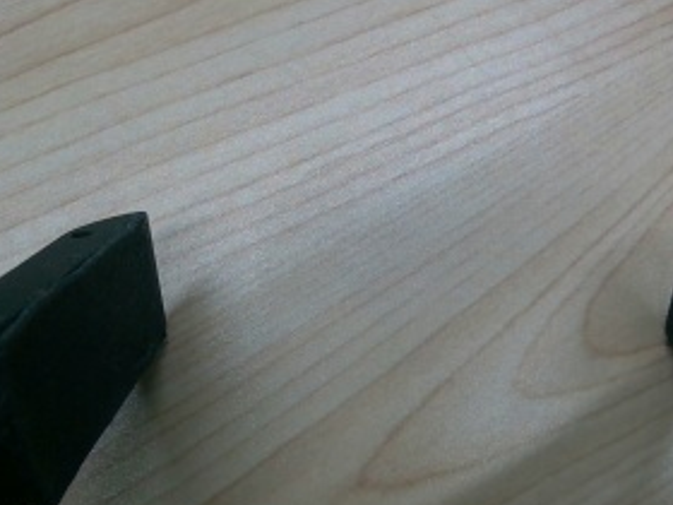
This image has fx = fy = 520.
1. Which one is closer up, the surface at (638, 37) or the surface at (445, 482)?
The surface at (445, 482).
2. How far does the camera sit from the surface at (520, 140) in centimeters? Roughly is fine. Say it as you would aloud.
Eleven centimetres.
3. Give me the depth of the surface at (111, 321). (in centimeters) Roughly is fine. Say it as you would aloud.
Seven centimetres.
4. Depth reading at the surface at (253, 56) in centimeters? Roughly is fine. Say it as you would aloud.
Twelve centimetres.
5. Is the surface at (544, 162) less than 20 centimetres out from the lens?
Yes.
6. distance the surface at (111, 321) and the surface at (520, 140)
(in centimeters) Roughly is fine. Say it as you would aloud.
Nine centimetres.
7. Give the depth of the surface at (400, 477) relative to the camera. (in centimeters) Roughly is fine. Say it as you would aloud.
Nine centimetres.
